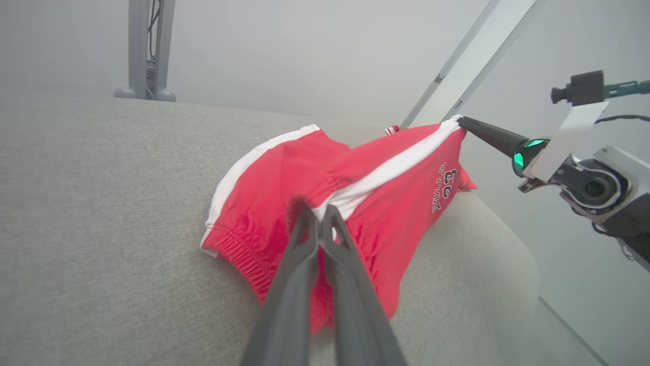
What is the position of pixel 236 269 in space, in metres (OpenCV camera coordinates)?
(-0.063, 0.055, 0.179)

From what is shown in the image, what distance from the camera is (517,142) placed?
10.57 inches

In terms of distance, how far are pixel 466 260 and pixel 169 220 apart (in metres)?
0.35

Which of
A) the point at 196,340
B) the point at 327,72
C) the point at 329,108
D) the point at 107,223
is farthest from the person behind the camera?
the point at 329,108

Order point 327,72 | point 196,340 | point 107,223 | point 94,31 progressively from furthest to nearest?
point 327,72 → point 94,31 → point 107,223 → point 196,340

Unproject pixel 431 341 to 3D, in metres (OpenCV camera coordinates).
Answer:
(0.096, 0.133, 0.218)

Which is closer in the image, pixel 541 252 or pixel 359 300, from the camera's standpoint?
pixel 359 300

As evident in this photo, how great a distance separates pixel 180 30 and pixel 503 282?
71.7cm

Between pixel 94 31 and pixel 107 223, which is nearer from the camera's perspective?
pixel 107 223

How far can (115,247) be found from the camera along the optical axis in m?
0.15

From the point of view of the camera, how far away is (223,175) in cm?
24.1

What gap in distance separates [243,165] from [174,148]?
2.76 inches

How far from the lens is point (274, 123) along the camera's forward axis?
37.1 centimetres

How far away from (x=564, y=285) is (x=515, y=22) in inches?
37.02

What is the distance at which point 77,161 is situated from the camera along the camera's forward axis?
186 millimetres

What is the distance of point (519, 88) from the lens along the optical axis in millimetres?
850

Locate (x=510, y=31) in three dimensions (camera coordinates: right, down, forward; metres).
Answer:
(0.656, -0.568, 0.836)

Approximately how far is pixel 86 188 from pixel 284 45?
0.57 metres

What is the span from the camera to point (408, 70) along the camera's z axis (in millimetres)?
901

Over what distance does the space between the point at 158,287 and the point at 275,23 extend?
608 mm

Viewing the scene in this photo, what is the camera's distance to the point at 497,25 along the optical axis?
2.821 feet

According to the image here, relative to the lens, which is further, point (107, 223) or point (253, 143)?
point (253, 143)

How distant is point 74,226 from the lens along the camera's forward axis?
0.498ft
